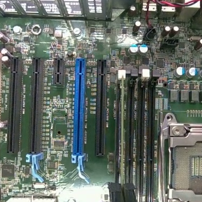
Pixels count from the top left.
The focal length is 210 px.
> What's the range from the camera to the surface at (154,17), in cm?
21.2 centimetres
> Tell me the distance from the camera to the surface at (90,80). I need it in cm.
20.9 centimetres
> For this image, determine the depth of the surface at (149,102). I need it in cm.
20.4 centimetres
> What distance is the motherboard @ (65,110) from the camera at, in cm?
20.6 centimetres
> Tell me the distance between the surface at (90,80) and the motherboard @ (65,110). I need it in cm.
3.8 centimetres
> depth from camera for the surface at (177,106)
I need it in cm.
20.4 centimetres
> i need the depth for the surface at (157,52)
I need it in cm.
21.0 centimetres
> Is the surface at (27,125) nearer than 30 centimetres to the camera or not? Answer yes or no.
yes
